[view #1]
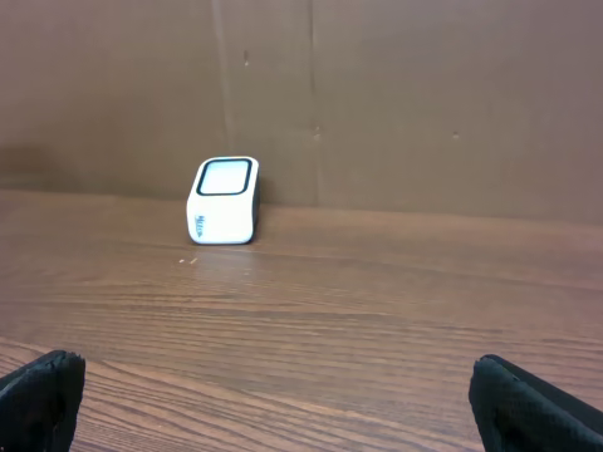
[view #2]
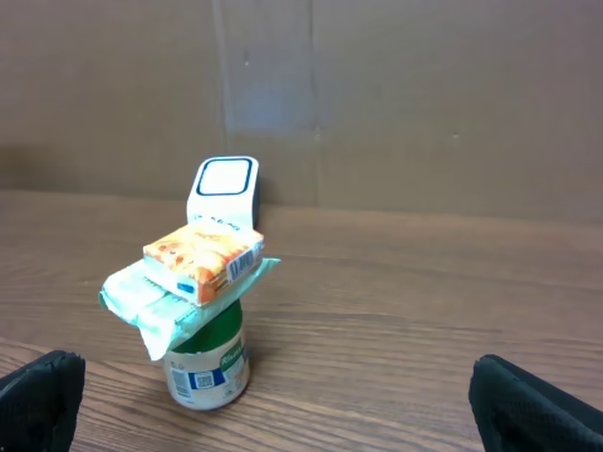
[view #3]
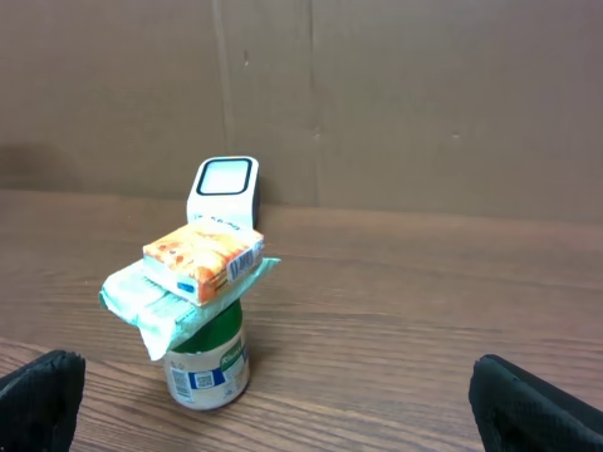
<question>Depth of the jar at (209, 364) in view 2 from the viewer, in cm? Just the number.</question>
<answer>28.8</answer>
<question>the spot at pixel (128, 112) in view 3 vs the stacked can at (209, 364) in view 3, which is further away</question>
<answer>spot at pixel (128, 112) in view 3</answer>
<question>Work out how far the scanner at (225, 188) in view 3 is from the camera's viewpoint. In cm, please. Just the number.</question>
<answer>55.5</answer>
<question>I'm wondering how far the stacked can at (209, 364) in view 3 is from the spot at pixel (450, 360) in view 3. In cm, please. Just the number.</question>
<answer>20.0</answer>
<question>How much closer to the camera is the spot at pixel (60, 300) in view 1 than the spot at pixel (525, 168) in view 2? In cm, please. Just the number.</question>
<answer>10.3</answer>
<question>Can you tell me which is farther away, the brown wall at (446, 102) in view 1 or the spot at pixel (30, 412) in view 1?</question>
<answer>brown wall at (446, 102) in view 1</answer>
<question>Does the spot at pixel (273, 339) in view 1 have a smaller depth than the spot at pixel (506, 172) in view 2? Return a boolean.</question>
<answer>true</answer>
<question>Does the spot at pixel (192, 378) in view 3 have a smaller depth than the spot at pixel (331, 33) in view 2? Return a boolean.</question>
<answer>true</answer>
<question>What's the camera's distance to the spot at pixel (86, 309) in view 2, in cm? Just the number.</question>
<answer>43.1</answer>
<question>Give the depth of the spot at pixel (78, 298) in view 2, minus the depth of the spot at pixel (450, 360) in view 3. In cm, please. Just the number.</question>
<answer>10.5</answer>
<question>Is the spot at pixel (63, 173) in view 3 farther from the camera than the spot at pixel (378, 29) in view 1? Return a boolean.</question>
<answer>true</answer>
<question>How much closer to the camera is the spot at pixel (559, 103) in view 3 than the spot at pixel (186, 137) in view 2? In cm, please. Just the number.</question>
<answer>16.6</answer>
